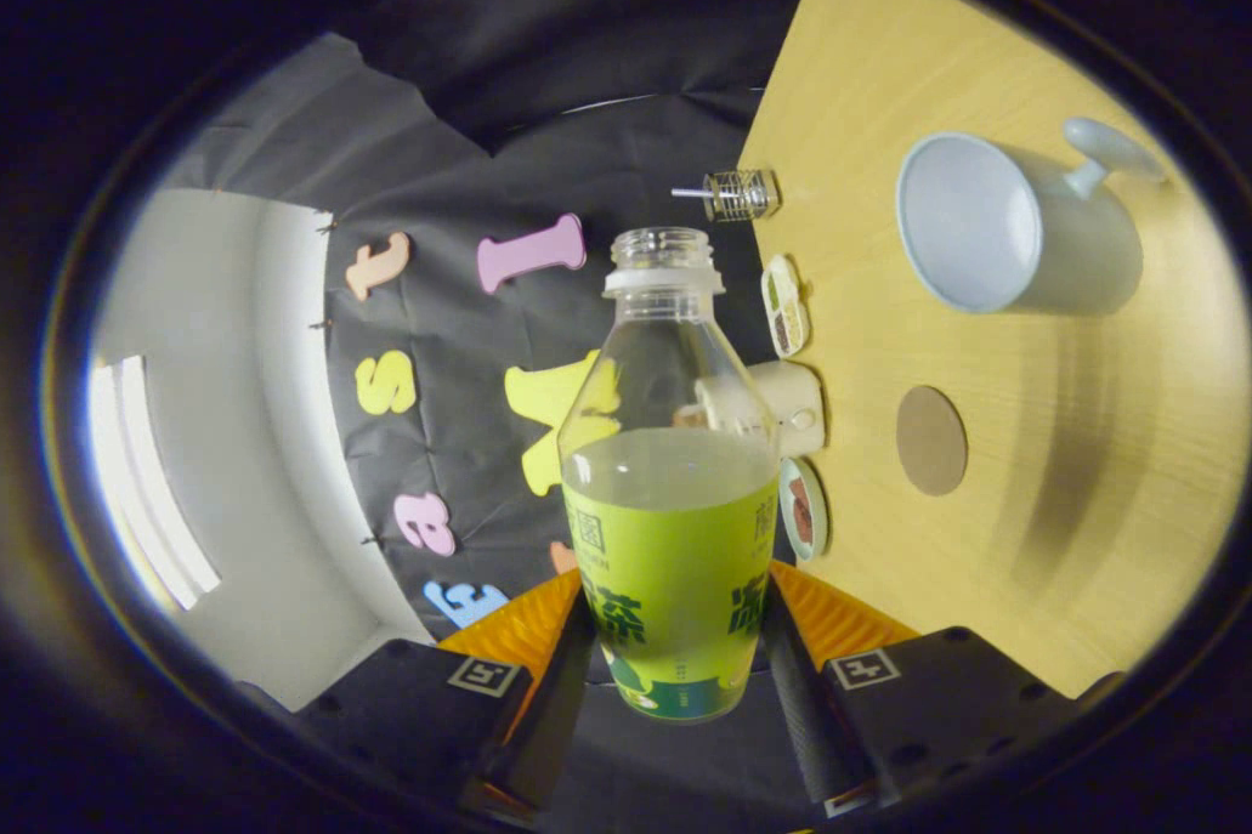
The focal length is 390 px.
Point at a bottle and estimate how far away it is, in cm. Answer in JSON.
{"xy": [666, 437], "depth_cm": 8.8}
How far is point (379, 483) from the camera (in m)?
0.950
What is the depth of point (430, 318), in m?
0.868
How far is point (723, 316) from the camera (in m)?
0.821
